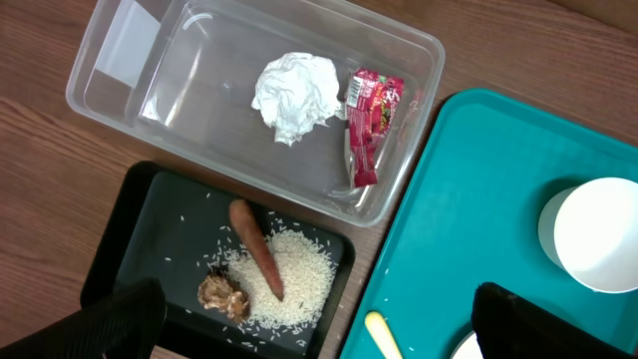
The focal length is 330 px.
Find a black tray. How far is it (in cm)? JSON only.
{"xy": [150, 234], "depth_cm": 39.3}
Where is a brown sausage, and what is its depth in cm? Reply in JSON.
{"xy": [242, 218], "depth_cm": 36.5}
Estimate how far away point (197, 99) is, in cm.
39.5
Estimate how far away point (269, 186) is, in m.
0.301
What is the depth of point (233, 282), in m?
0.383
